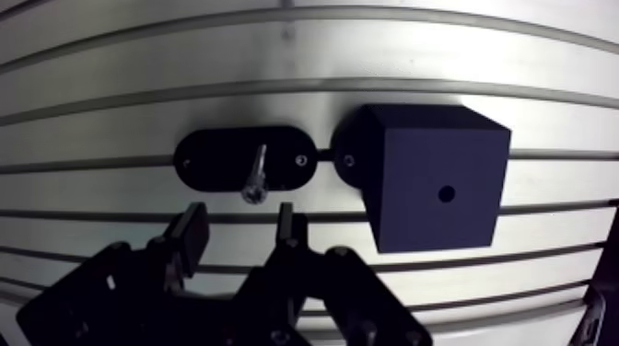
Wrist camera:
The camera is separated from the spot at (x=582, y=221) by 26.7cm.
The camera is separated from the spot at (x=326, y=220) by 27.5cm.
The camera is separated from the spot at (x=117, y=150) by 25.4cm.
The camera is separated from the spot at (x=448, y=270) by 28.8cm.
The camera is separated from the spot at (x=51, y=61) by 22.6cm.
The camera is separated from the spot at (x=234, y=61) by 22.8cm.
